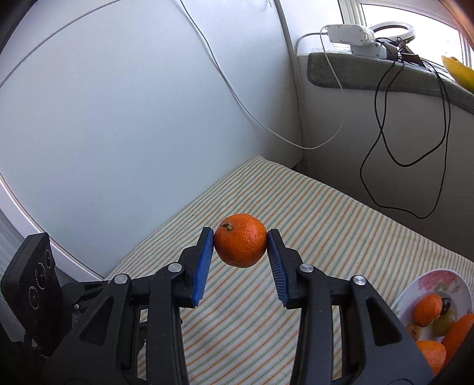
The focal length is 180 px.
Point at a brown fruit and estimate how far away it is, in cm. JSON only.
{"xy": [240, 235], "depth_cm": 10.7}
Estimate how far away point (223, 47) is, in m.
0.25
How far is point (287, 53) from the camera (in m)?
0.34
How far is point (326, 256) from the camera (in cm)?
18.8
